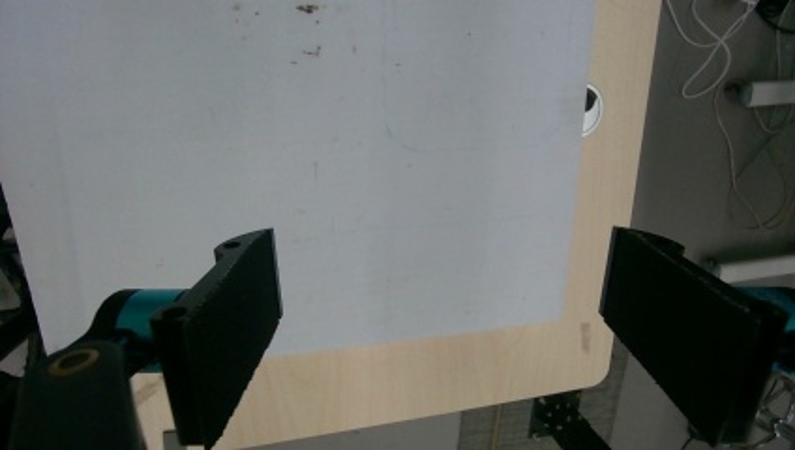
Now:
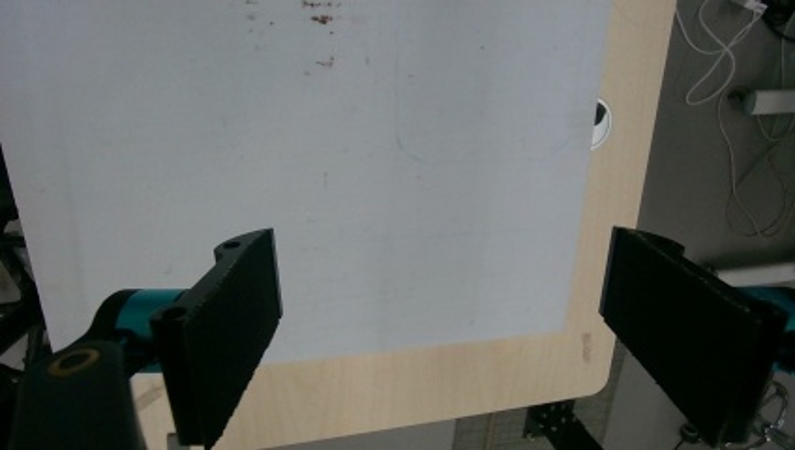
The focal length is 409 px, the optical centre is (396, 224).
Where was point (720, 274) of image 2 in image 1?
[723, 269]
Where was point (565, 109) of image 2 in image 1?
[554, 95]
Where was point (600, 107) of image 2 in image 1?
[591, 93]
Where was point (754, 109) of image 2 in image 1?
[751, 101]
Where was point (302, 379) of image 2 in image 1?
[298, 374]
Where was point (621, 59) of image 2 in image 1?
[610, 44]
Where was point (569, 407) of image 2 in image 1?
[574, 406]
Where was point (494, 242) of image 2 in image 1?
[487, 231]
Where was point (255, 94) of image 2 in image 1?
[243, 85]
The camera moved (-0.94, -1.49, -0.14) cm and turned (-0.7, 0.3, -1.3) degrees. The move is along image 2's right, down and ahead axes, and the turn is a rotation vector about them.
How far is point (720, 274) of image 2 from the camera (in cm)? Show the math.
Match in image 1: (723, 269)
Lens distortion: small
Corrected for the turn = (723, 269) rotated by (0.7, -0.3, 1.3) degrees = (718, 271)
Parallax in y = 271 - 274 = -3 px, too small to triangulate
Estimated depth: about 144.5 cm
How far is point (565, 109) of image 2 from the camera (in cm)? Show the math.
Match in image 1: (554, 95)
Lens distortion: small
Corrected for the turn = (554, 95) rotated by (0.7, -0.3, 1.3) degrees = (555, 93)
Parallax in y = 93 - 109 = -16 px
Pixels from centre = 93 - 224 = -131 px
Depth = (focal length * move down - pixels from centre * move ahead) / parallax = (409 * (-1.49) - (-131) * (-0.14)) / (-16) = (-609.41 - 18.34) / (-16) = -627.75 / (-16) = 39.2 cm
